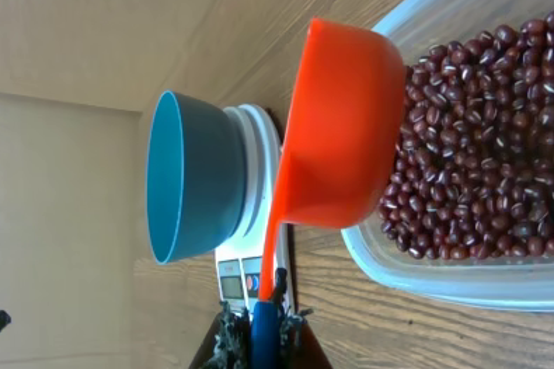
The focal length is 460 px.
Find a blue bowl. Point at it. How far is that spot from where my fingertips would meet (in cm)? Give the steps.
Where the fingertips would meet: at (274, 338), depth ≈ 9.5 cm
Blue bowl: at (197, 152), depth ≈ 37.5 cm
Forward = object depth − fingertip depth = 37.5 − 9.5 = 28.0 cm
Right of the fingertips ≈ -6.4 cm
Down from the fingertips ≈ -5.0 cm
Straight-line distance = √(forward² + right² + down²) = √(28.0² + (-6.4)² + (-5.0)²) = 29.2 cm
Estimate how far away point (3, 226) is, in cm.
104.0
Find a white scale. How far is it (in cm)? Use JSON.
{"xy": [240, 251], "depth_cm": 46.4}
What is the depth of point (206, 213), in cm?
38.8
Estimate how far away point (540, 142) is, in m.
0.165
